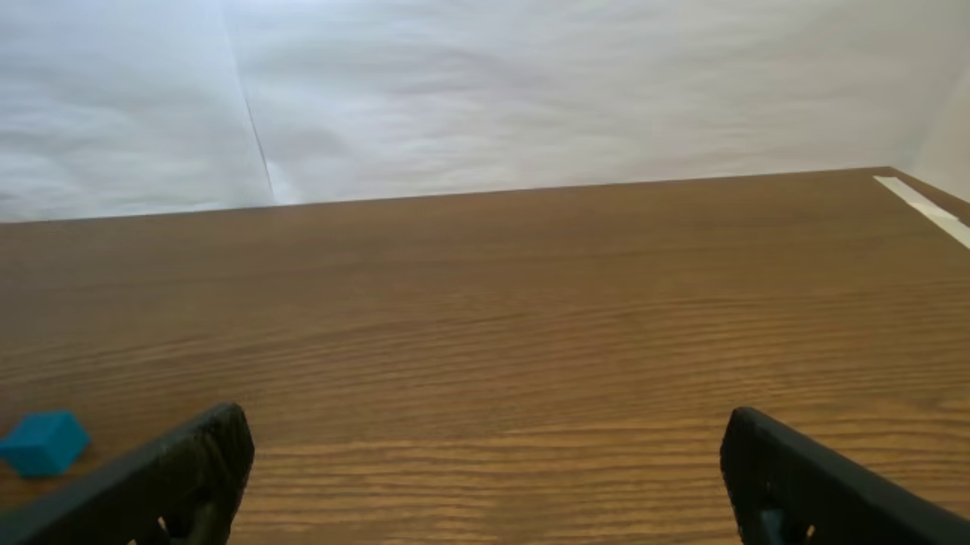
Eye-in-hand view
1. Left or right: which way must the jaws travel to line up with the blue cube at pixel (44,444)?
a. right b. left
b.
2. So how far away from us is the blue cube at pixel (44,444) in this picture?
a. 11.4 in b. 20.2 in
a.
